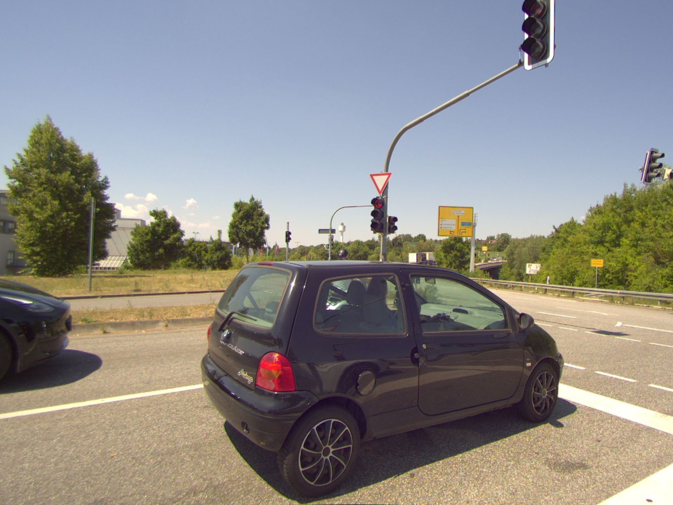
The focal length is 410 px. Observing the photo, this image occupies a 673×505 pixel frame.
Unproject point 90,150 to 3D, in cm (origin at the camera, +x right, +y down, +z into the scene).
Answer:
(-1412, -563, 2460)

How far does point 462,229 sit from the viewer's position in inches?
1932

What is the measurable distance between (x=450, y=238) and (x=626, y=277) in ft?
88.9

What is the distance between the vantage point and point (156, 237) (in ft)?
134

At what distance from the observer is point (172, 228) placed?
42497 mm

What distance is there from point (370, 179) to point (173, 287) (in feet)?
27.9

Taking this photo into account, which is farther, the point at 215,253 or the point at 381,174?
the point at 215,253

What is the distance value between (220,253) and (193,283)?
3629cm

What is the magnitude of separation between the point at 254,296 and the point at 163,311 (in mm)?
6064

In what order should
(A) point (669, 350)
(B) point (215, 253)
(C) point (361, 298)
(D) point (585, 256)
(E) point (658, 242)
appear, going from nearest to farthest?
1. (C) point (361, 298)
2. (A) point (669, 350)
3. (E) point (658, 242)
4. (D) point (585, 256)
5. (B) point (215, 253)

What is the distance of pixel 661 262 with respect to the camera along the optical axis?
29.9m

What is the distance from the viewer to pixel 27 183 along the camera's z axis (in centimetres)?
2273

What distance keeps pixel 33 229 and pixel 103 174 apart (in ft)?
15.4

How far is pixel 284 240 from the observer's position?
2270 centimetres

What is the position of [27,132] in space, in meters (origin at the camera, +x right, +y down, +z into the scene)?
(-16.29, -6.08, 22.81)

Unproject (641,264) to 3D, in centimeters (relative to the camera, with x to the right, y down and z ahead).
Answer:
(2451, 93, 3207)

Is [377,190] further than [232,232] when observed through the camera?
No

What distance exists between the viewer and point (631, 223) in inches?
1395

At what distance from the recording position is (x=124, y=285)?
16157 mm

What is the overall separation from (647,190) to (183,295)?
136 ft

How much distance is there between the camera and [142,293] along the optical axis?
582 inches

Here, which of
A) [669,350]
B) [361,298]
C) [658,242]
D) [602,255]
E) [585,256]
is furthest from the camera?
[585,256]

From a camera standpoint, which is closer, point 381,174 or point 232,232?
point 381,174
